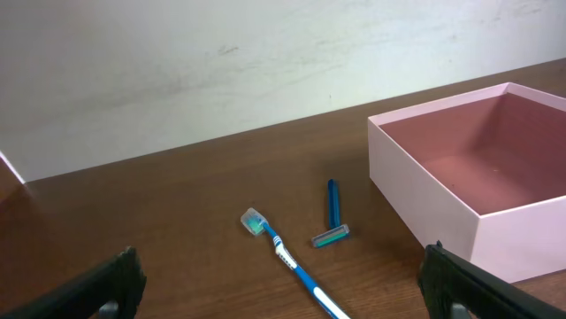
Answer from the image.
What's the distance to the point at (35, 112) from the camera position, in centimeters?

Close to 56.4 cm.

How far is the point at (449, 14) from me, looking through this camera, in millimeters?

Somewhere near 558 mm.

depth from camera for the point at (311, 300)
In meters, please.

0.263 m from the camera.

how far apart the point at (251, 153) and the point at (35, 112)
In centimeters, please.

Around 44.1 cm.

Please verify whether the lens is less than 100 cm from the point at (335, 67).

Yep.

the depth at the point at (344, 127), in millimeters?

556 mm, roughly.

